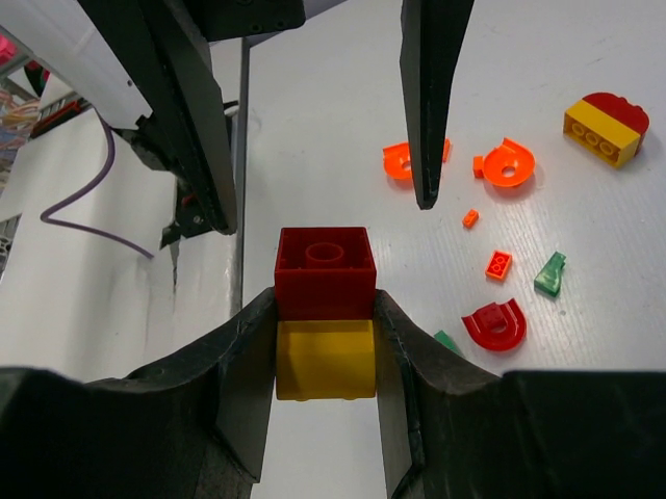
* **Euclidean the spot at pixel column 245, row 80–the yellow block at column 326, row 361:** 63.4 centimeters.
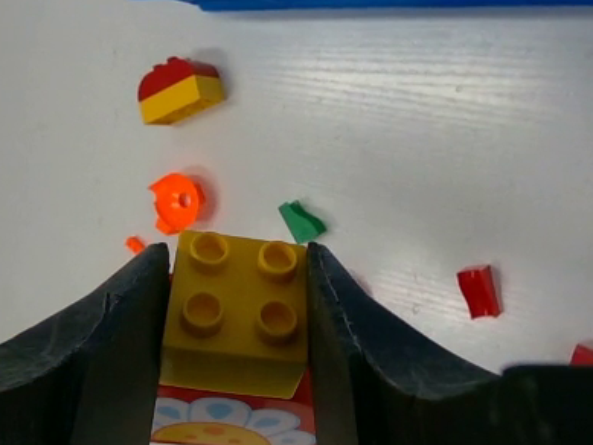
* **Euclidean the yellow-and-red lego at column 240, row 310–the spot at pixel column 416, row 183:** 29.1 centimeters.
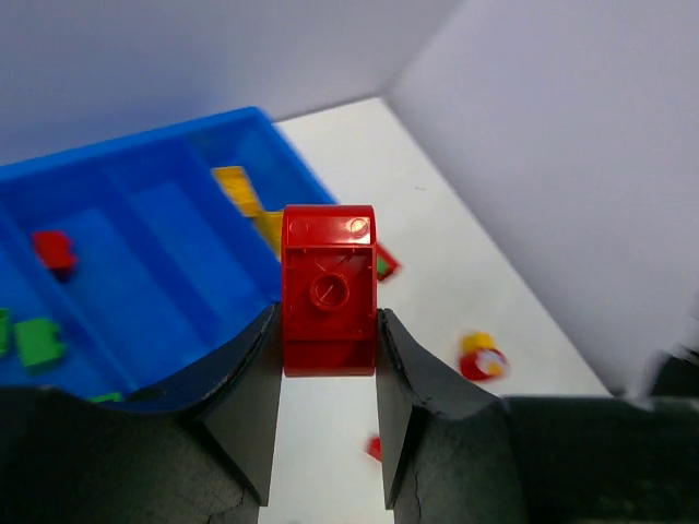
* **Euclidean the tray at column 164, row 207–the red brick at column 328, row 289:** 35.0 centimeters.
